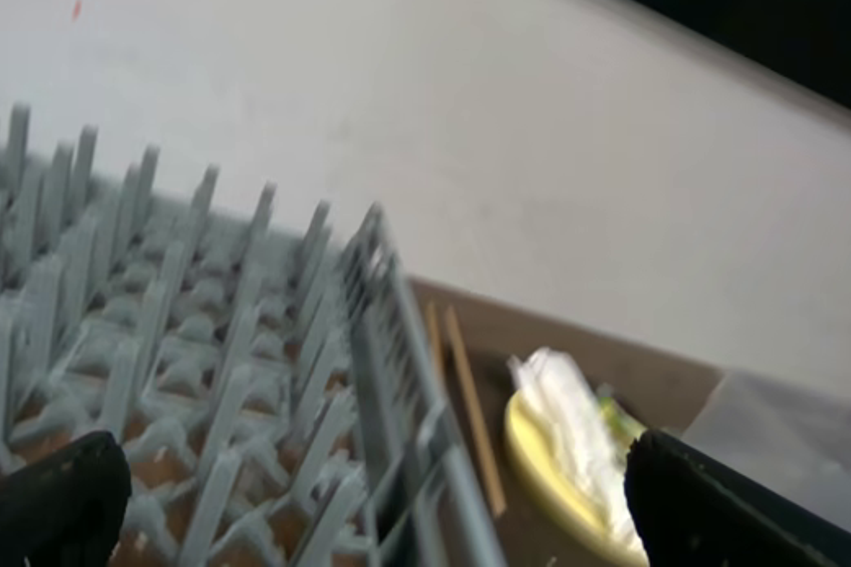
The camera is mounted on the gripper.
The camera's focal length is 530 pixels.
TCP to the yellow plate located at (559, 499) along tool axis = 21 cm
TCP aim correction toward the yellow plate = Right: 14 cm; down: 26 cm
